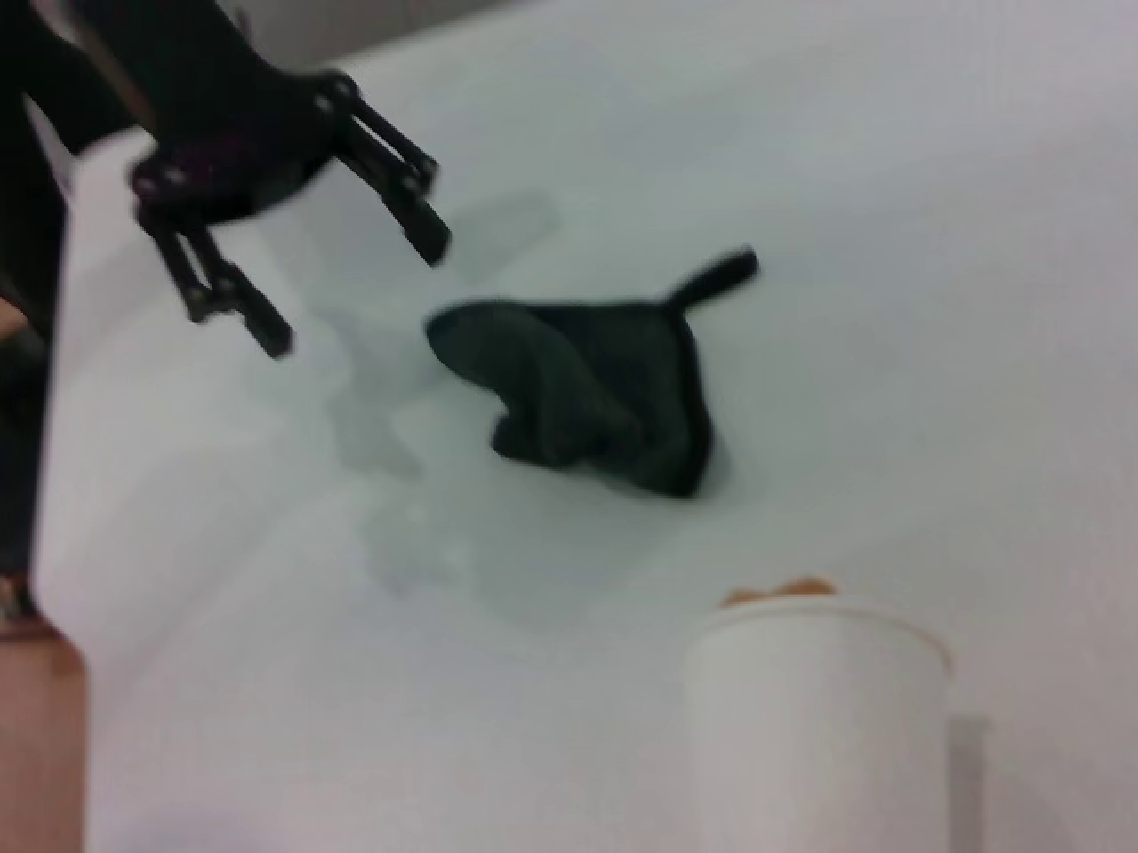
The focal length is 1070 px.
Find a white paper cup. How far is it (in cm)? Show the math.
Pixel: (820, 711)
Edge pixels: (692, 725), (945, 725)
Apparent span = 945 − 692 = 253 px
Real span ≈ 6.2 cm
Depth = focal length × real span / apparent span = 1070 × 6.2 / 253 = 26.2 cm
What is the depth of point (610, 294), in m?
0.481
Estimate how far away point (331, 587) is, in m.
0.399
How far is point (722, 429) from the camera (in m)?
0.407
